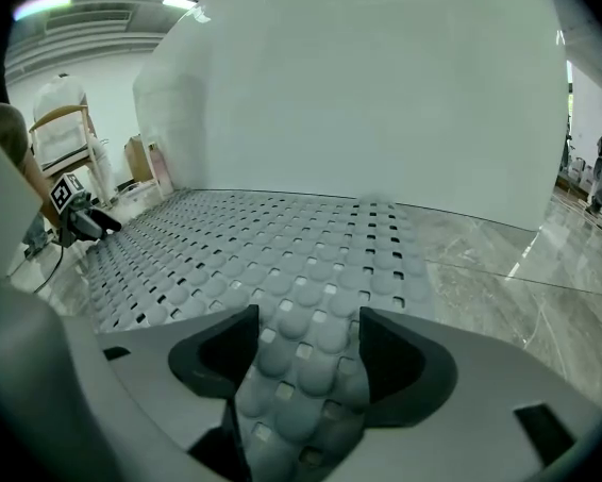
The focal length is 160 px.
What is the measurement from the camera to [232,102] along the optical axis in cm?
25.7

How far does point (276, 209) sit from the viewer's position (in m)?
0.225

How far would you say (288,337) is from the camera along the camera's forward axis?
0.104 m

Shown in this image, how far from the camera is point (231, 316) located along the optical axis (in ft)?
0.245

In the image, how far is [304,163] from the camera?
285mm

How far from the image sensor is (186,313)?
0.113m

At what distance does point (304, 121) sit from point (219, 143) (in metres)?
0.236

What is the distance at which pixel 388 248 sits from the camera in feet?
0.449

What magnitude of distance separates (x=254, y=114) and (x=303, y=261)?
1.017 feet

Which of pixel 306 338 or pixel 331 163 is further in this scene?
pixel 331 163

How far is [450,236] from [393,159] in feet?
0.476

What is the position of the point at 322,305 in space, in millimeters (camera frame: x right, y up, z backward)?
(16, -47, -112)

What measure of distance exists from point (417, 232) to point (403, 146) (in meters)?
0.135

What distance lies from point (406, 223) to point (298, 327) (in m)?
0.183

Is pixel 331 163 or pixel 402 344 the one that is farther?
pixel 331 163

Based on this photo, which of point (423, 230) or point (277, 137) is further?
point (277, 137)

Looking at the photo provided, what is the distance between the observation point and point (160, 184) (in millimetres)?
493

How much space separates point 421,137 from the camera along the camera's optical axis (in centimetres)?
17.6

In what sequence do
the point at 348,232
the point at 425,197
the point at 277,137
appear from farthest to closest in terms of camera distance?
the point at 277,137 → the point at 425,197 → the point at 348,232

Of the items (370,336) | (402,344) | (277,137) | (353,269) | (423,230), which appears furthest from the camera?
(277,137)

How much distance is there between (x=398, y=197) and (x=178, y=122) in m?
0.623

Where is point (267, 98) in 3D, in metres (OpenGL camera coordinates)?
(-0.064, 0.263, -0.230)

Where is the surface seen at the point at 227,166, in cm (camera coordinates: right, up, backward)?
(-19.4, 19.2, -37.1)
